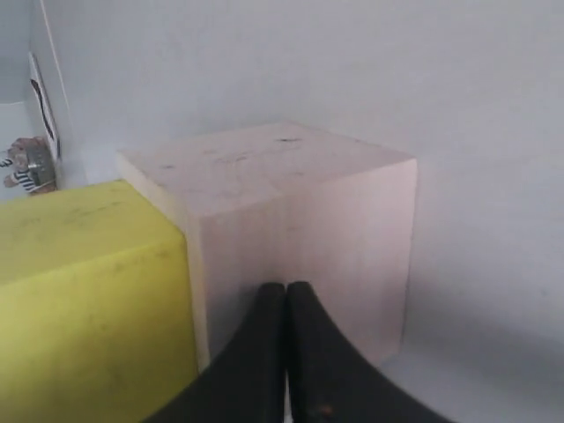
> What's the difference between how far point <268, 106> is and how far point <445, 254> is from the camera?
Approximately 0.073 m.
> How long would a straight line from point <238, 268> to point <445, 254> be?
Approximately 0.072 m.
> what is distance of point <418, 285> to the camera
Approximately 0.155 m.
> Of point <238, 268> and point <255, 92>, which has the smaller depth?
Point <238, 268>.
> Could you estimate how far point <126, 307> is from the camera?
Approximately 0.106 m.
